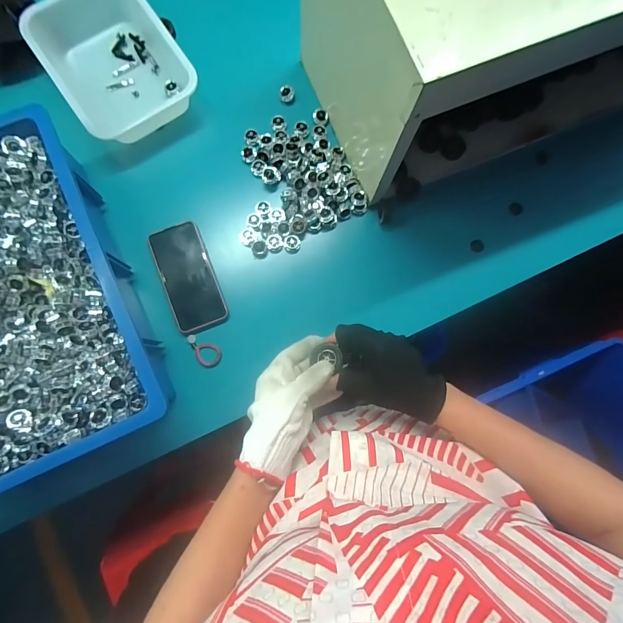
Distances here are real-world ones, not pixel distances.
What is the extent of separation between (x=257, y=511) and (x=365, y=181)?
1.639 feet

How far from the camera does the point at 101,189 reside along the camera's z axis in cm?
61.0

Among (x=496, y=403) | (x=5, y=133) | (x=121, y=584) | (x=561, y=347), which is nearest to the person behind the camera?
(x=5, y=133)

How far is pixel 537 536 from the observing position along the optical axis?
0.717ft

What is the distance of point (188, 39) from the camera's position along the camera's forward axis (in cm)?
64.8

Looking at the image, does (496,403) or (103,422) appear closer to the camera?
(103,422)

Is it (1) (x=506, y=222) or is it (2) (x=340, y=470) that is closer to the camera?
(2) (x=340, y=470)

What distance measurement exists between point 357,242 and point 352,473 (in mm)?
390

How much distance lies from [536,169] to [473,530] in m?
0.627

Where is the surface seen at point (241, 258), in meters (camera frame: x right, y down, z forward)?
(-0.115, -0.087, 0.578)

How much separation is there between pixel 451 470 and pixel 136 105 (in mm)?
736

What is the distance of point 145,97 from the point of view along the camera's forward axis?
2.049 ft

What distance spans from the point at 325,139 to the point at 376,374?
42.7 cm

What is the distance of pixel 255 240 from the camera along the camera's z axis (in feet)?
1.887

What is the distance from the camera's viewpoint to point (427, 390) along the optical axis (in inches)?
14.45

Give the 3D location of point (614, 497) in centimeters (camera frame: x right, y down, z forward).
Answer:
(27.4, 16.8, 31.9)

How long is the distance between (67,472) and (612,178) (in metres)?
1.021

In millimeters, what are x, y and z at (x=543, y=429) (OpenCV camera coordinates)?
(614, 313, 936)

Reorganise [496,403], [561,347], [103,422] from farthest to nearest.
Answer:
[561,347] → [496,403] → [103,422]

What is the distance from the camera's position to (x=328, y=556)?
0.725ft

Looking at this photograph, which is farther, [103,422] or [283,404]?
[103,422]

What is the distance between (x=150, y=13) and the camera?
23.08 inches

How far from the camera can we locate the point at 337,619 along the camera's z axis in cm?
18.2
